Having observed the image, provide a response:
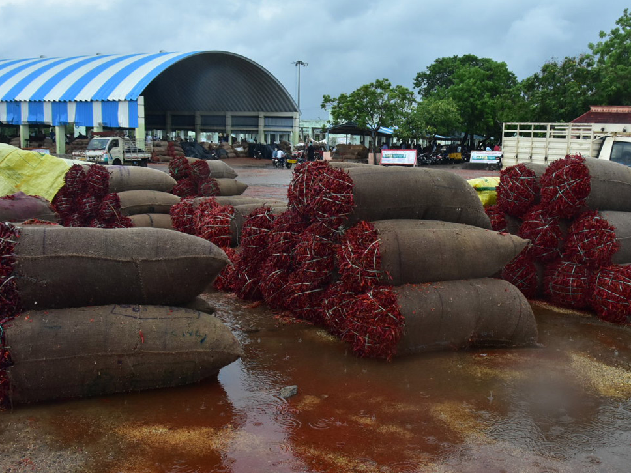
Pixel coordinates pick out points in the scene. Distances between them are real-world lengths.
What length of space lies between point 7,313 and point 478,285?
12.3ft

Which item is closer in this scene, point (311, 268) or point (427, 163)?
point (311, 268)

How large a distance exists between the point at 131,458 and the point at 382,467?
1420 mm

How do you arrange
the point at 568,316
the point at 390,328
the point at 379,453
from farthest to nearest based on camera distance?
the point at 568,316
the point at 390,328
the point at 379,453

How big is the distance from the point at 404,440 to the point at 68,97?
37220mm

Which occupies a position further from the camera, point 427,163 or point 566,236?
point 427,163

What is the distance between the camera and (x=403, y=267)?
16.6 ft

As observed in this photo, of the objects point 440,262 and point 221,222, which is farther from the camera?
point 221,222

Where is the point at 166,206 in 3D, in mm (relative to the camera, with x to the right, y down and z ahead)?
(-2220, -441, 8763)

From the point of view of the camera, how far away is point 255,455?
3381 millimetres

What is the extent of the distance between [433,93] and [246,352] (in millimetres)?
50383

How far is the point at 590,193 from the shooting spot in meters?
6.30

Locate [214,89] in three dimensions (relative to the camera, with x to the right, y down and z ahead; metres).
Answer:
(-8.24, -12.05, 48.19)

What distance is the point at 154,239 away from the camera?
4.33m

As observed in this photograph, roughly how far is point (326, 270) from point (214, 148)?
39914 mm

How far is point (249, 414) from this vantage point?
3910 mm

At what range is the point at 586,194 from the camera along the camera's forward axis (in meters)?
6.22

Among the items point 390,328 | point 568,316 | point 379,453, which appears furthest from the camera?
point 568,316

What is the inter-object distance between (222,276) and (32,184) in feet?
12.6

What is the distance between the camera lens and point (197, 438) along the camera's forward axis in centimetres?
356

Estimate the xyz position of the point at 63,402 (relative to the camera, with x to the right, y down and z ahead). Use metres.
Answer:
(-1.69, 1.11, 3.94)

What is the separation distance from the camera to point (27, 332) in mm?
3767

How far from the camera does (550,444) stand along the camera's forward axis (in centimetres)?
356
